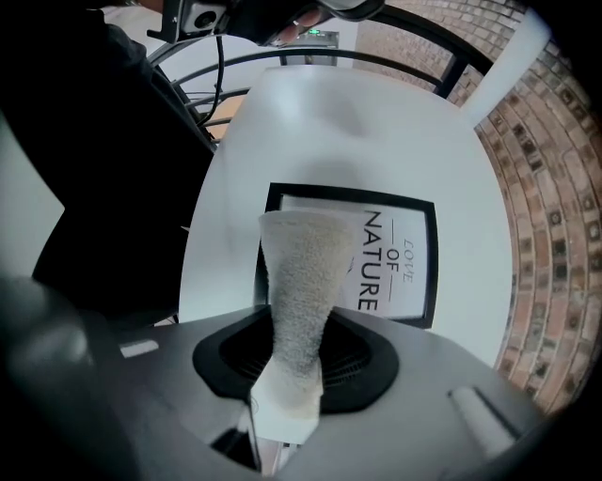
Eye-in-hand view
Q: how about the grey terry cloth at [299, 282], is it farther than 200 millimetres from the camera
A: No.
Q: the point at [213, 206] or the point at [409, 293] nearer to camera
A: The point at [409, 293].
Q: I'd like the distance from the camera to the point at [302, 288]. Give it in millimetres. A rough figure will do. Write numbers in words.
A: Eighty-four millimetres.
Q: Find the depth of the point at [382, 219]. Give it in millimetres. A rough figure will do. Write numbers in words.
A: One hundred forty-seven millimetres.
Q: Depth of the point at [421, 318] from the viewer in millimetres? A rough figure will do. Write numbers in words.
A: One hundred twenty-three millimetres.
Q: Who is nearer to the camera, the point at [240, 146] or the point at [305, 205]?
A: The point at [305, 205].
